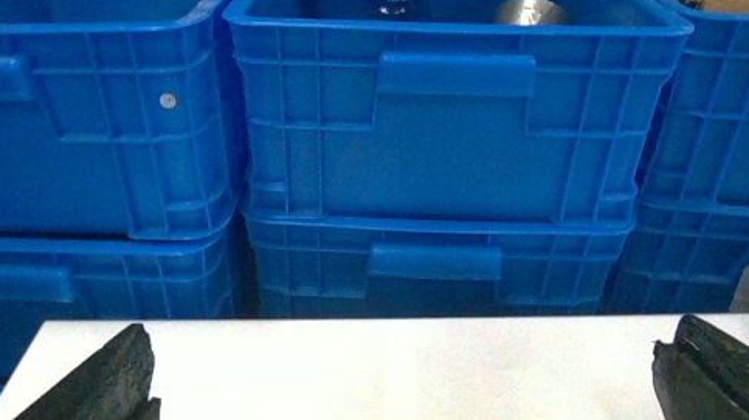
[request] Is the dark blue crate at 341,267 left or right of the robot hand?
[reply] left
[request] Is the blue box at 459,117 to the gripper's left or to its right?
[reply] right
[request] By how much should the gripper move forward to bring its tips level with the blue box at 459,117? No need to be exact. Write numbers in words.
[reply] three hundred thirty-seven millimetres
